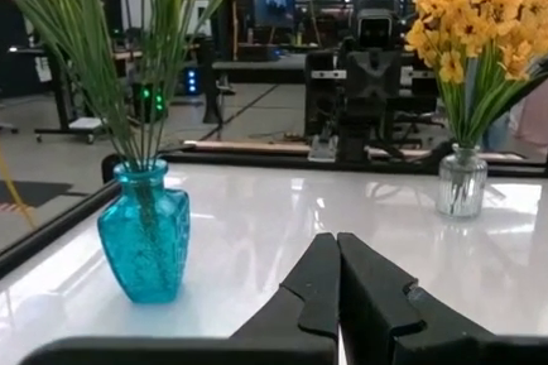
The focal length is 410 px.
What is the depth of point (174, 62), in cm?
34.0
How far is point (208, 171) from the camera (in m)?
0.72
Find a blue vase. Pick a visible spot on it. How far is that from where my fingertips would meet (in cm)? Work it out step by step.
Where the fingertips would meet: pixel (335, 259), depth: about 11.0 cm
Blue vase: pixel (144, 222), depth: about 36.0 cm
Ahead = object depth - fingertip depth = 36.0 - 11.0 = 25.0 cm
Right of the fingertips: about -14.5 cm
Down from the fingertips: about 1.1 cm
Straight-line distance = sqrt(ahead^2 + right^2 + down^2) = sqrt(25.0^2 + (-14.5)^2 + 1.1^2) = 28.9 cm
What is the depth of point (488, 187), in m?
0.67
